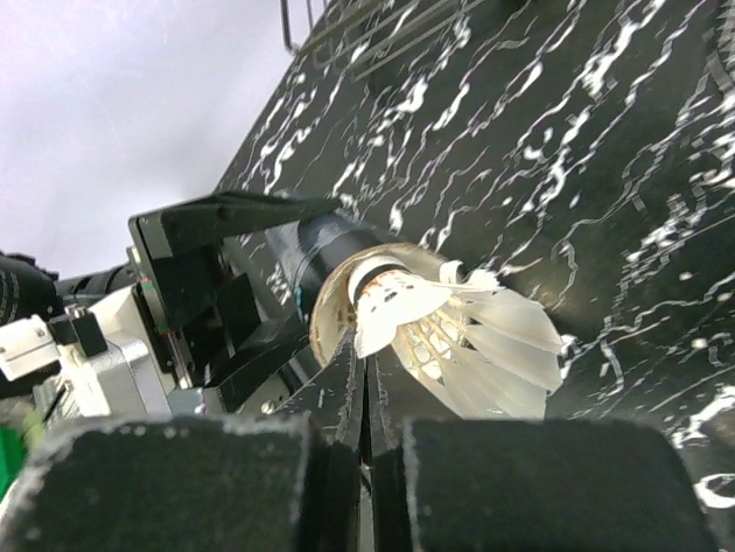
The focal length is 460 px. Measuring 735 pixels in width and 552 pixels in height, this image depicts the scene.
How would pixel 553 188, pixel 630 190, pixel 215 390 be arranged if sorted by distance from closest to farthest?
pixel 215 390
pixel 630 190
pixel 553 188

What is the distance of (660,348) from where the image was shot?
327mm

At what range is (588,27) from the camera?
405mm

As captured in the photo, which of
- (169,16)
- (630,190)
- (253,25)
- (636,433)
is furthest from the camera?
(253,25)

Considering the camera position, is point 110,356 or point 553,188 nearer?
point 110,356

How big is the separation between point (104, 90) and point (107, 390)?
539 mm

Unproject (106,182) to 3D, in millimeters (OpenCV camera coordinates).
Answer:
(-372, -133, 652)

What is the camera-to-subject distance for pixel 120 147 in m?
0.63

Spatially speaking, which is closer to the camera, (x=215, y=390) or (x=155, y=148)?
(x=215, y=390)

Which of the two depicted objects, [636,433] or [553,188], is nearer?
[636,433]

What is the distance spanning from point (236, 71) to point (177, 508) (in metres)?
0.71

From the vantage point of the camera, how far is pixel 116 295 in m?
0.22

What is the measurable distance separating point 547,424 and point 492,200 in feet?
1.37

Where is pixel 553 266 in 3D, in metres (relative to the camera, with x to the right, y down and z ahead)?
(0.158, -0.008, 0.385)

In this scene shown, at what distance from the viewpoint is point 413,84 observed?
1.687 feet

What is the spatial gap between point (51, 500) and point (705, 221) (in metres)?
0.40

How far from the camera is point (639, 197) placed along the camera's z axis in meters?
0.35

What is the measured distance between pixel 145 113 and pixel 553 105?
0.52 m

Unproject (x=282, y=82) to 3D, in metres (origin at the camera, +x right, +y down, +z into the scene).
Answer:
(-0.122, -0.279, 0.660)

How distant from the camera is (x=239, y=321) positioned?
0.30 meters

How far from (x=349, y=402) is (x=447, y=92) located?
0.46 m

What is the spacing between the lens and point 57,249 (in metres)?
0.68

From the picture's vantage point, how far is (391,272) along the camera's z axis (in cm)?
16.3
